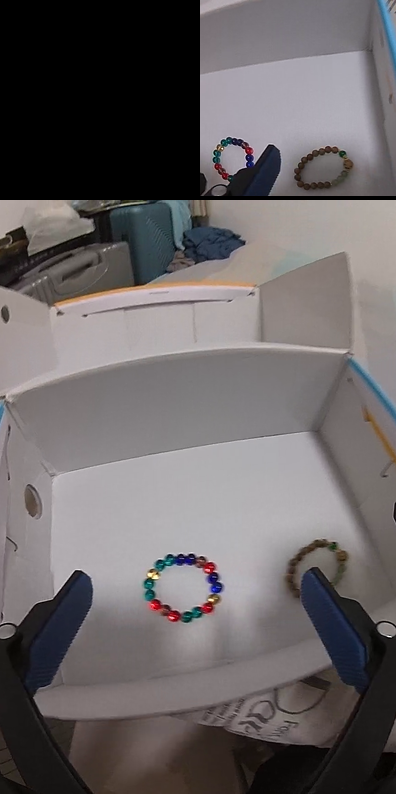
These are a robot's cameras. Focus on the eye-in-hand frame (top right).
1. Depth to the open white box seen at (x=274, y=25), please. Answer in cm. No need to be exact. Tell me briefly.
The open white box seen at (x=274, y=25) is at a depth of 26 cm.
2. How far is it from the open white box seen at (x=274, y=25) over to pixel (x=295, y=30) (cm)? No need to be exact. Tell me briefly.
The Euclidean distance from the open white box seen at (x=274, y=25) to pixel (x=295, y=30) measures 3 cm.
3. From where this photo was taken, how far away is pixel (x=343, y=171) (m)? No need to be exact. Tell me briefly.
Relative to the camera, pixel (x=343, y=171) sits at a depth of 0.23 m.
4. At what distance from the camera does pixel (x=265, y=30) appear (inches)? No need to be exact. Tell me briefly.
Pixel (x=265, y=30) is at a depth of 11 in.
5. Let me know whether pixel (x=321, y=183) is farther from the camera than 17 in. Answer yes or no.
No.
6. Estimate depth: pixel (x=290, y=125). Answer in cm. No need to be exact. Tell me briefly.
Relative to the camera, pixel (x=290, y=125) sits at a depth of 28 cm.
